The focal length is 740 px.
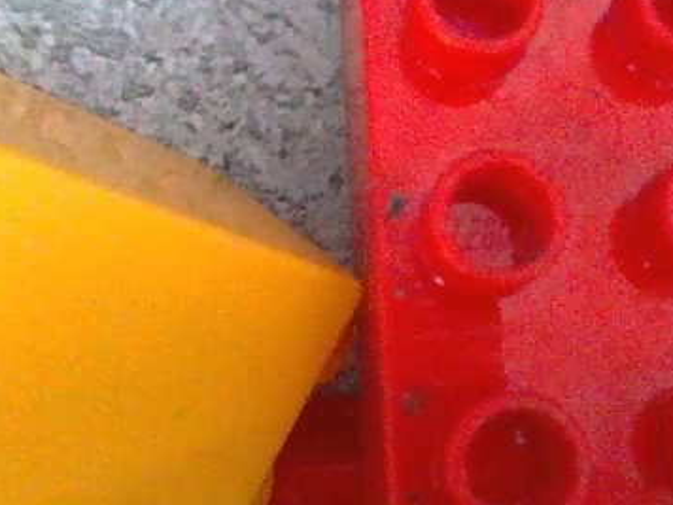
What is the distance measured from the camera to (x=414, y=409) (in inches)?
2.10

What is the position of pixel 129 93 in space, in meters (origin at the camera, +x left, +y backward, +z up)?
(0.022, -0.081, 0.017)

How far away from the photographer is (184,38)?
8.0 centimetres

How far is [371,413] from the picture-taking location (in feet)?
0.195

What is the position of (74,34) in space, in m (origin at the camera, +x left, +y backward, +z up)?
(0.027, -0.080, 0.022)

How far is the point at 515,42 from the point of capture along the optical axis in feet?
0.171

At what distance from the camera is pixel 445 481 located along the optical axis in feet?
0.165

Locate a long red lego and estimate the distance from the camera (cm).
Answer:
[573,216], 5.6 cm

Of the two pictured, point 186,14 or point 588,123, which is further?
point 186,14

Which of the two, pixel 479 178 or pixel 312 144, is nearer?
pixel 479 178

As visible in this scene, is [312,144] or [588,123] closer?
[588,123]

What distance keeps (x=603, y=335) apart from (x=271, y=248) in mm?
26

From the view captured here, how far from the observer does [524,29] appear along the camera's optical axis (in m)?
0.052

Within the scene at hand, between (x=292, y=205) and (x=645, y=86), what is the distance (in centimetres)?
4.1

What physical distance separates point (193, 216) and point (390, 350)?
17mm

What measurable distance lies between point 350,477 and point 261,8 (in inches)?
1.93

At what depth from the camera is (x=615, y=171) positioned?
56mm

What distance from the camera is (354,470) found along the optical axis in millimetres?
67
